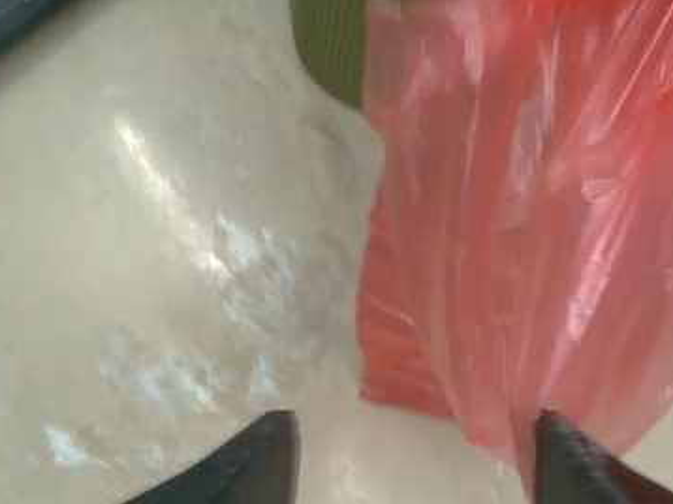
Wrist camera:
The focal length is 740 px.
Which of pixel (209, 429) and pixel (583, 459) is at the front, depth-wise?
Of pixel (209, 429) and pixel (583, 459), the shallower in depth is pixel (583, 459).
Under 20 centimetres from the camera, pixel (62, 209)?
no
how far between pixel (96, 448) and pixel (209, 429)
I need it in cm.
Going straight from pixel (96, 448) to pixel (209, 429) covers 5.5 centimetres.
